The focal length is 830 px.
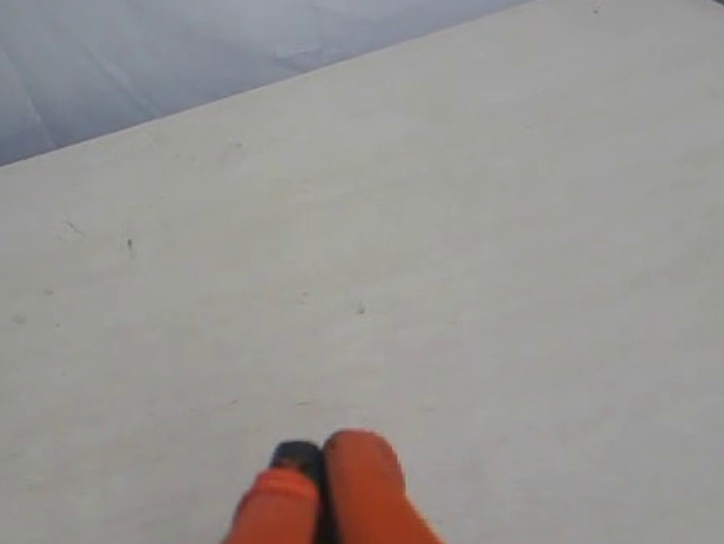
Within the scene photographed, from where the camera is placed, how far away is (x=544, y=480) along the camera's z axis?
0.961 ft

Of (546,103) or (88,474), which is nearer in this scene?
(88,474)

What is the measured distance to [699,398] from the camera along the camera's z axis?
30.8 centimetres

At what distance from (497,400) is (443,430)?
0.081 ft

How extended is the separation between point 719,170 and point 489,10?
10.44 inches

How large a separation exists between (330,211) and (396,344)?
0.111m

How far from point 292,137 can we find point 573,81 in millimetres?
169

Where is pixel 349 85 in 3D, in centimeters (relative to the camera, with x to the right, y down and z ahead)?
(-0.9, -12.4, 55.0)

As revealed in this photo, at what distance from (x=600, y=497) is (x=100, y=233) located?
0.311m

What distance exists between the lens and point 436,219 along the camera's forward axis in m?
0.418

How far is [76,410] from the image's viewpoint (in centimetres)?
36.3

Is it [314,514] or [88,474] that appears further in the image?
[88,474]

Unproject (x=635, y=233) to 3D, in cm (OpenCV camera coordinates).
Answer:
(12.3, -1.7, 38.2)

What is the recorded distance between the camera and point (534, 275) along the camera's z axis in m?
0.373

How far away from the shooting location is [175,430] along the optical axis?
0.342 metres

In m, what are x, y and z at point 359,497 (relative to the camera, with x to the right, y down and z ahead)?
(0.000, 0.026, 0.096)

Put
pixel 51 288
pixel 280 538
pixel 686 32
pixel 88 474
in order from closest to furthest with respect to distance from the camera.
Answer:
pixel 280 538 < pixel 88 474 < pixel 51 288 < pixel 686 32

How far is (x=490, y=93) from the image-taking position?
503 mm

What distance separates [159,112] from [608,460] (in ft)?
1.375

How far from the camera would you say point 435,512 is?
11.45 inches

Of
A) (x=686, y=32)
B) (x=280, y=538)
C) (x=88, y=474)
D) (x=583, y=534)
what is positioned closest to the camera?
(x=280, y=538)

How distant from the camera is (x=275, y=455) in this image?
1.020 ft

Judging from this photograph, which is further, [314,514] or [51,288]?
[51,288]
